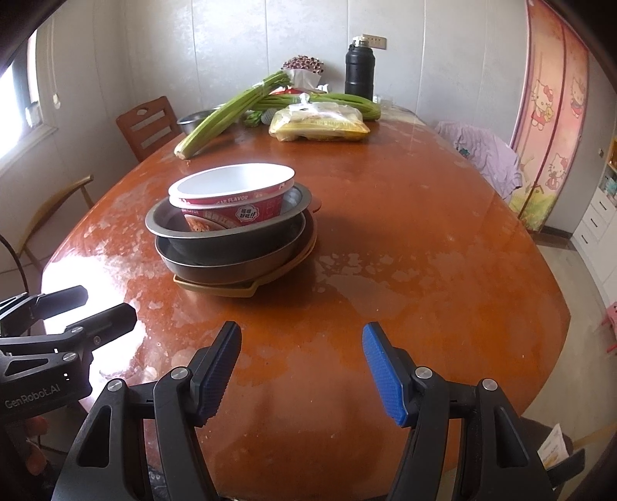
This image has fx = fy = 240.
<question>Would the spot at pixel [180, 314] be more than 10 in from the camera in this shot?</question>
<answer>nope</answer>
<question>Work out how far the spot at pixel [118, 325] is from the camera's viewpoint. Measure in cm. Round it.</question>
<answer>Close to 11 cm.</answer>
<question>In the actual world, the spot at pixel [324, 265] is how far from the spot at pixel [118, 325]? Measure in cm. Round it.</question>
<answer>About 18 cm apart.</answer>
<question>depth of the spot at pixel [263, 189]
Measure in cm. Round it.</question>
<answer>It's 15 cm away.</answer>
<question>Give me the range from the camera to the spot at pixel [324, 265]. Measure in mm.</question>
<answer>Around 225 mm.</answer>
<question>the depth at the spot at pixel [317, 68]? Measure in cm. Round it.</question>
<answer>Somewhere near 79 cm.</answer>
